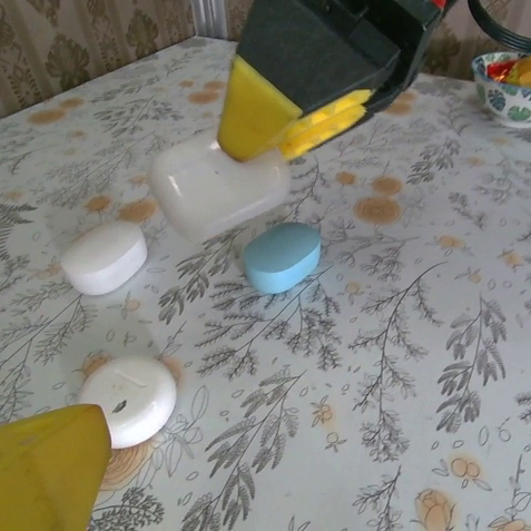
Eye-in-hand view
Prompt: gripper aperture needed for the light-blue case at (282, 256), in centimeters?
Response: My estimate is 5.9 cm.

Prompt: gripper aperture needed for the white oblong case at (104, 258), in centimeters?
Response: My estimate is 5.7 cm.

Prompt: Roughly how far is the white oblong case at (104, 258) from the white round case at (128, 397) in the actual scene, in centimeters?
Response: About 11.0 cm.

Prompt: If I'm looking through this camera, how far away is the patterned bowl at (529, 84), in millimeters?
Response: The patterned bowl at (529, 84) sits about 468 mm away.

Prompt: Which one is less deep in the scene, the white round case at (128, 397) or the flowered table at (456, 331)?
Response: Looks like the white round case.

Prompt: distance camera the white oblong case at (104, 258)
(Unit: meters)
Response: The camera is 0.286 m from the white oblong case at (104, 258).

